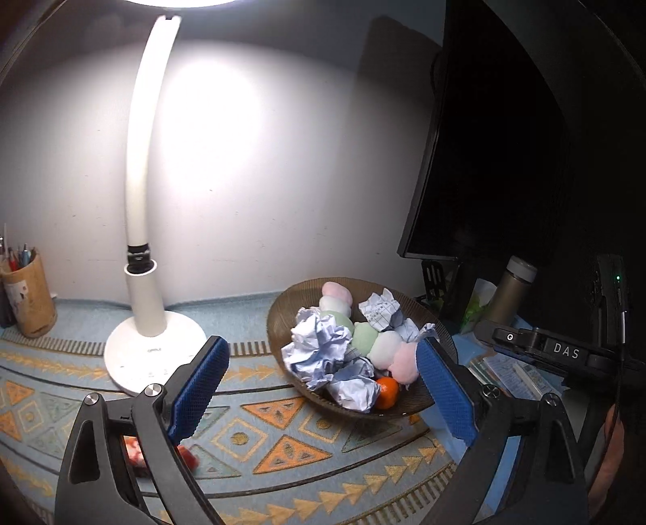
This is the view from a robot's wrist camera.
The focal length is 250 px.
What is the depth value of the point at <505, 294>?
A. 261 mm
B. 401 mm
B

What is the depth value of the point at <328, 137>?
A. 1307 mm
B. 524 mm
C. 828 mm
D. 332 mm
D

What is the depth value of the point at <410, 379>?
A. 258 mm
B. 500 mm
A

